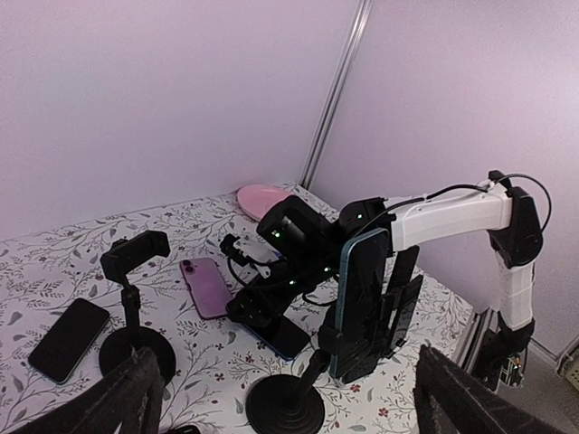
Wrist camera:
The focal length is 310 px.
The held phone @ (289, 336) closer than 20 cm to the fingertips?
(A) No (B) Yes
Answer: (A) No
